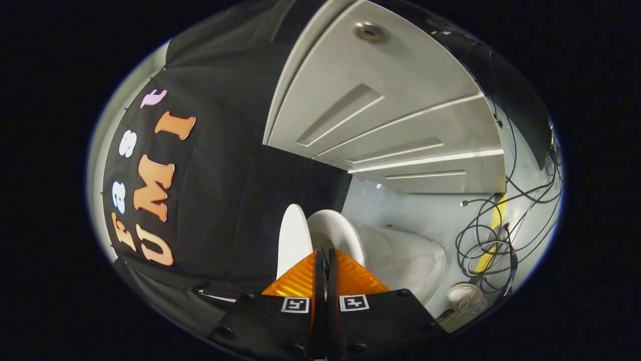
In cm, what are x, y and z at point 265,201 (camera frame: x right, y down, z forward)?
(-38.0, 10.6, 98.2)

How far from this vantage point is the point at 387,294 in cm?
6.9

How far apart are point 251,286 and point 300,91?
4.984 ft

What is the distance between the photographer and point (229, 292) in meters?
0.882

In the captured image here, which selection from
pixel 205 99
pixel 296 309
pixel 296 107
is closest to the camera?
pixel 296 309

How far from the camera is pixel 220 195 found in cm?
83.6

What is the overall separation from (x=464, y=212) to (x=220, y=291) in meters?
1.637

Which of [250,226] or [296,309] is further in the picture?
[250,226]

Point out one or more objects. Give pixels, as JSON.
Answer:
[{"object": "white toilet lid", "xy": [292, 236]}, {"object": "white seat ring", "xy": [339, 231]}, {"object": "pale panelled door", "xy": [390, 115]}, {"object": "yellow strip", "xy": [494, 225]}]

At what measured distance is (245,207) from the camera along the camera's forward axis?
92.3 cm

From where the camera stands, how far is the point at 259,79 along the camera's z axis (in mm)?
794

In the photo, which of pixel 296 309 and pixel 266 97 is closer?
pixel 296 309

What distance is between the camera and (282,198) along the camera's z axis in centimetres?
103.0

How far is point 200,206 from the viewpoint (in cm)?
77.8

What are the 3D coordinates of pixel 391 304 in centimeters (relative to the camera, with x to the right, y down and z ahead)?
(3.5, 7.1, 6.0)

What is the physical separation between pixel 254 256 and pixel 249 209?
1.390 feet

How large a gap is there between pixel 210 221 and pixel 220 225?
0.077 metres

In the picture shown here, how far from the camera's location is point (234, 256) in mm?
933
